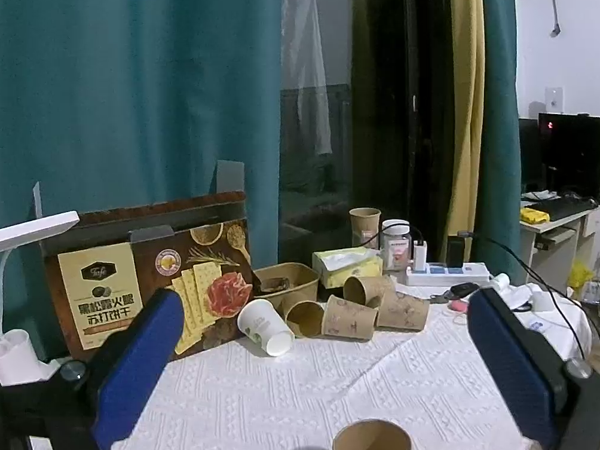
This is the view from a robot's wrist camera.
length of the white cup (inches) = 4.2
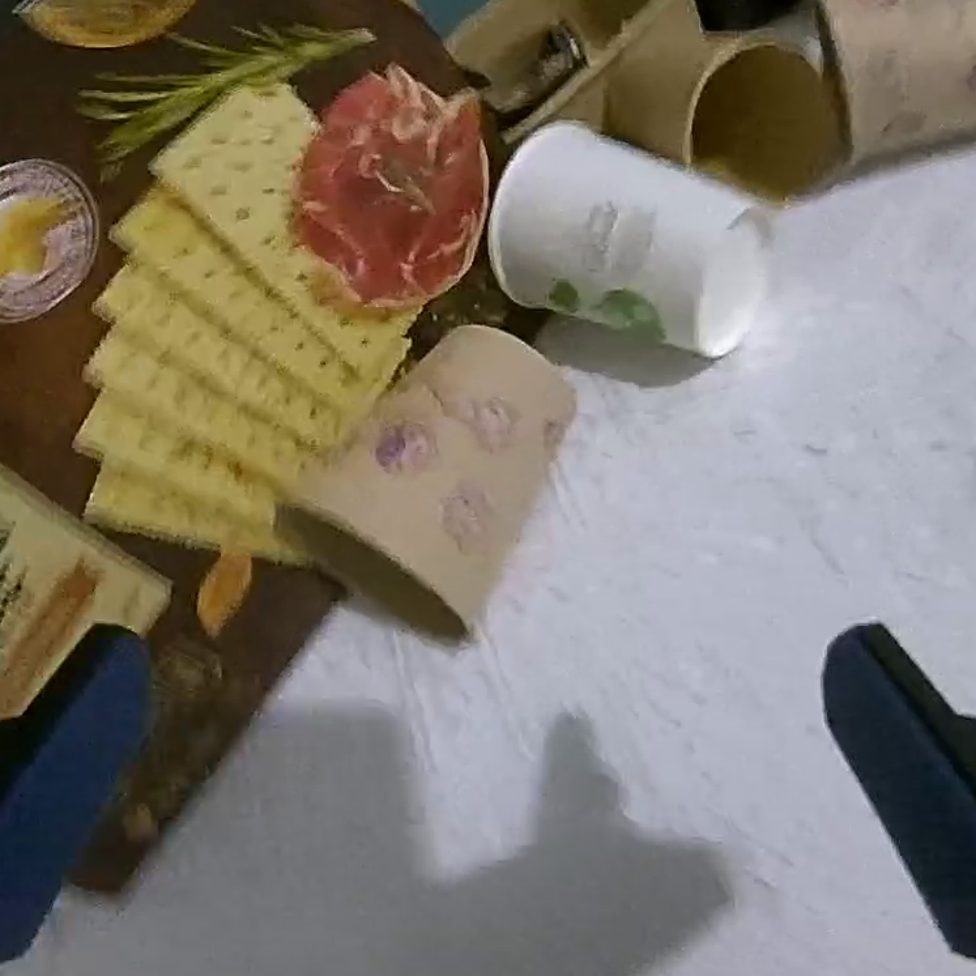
length of the brown cup (inches) = 4.2
